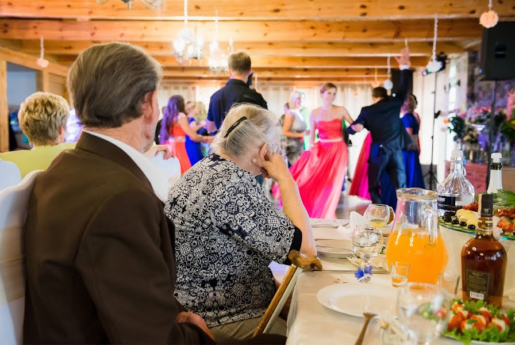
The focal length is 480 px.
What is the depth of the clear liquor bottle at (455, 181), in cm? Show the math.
Opposite edges: (453, 150), (456, 210)
True span ~ 21.1 cm
Apparent span = sqrt((456 - 453)**2 + (210 - 150)**2) = 60 px
Distance from the camera = focal length * true span / apparent span = 480 * 21.1 / 60 = 168.8 cm
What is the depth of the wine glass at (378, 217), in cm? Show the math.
Opposite edges: (364, 215), (392, 215)
True span ~ 9.3 cm
Apparent span = 392 - 364 = 28 px
Distance from the camera = focal length * true span / apparent span = 480 * 9.3 / 28 = 159.4 cm
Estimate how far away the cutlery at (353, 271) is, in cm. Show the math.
Opposite edges: (311, 271), (388, 272)
True span ~ 21.8 cm
Apparent span = sqrt((388 - 311)**2 + (272 - 271)**2) = 77 px
Distance from the camera = focal length * true span / apparent span = 480 * 21.8 / 77 = 135.9 cm
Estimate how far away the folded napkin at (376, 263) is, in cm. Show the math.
Opposite edges: (347, 259), (385, 256)
True span ~ 11.0 cm
Apparent span = sqrt((385 - 347)**2 + (259 - 256)**2) = 38 px
Distance from the camera = focal length * true span / apparent span = 480 * 11.0 / 38 = 138.9 cm
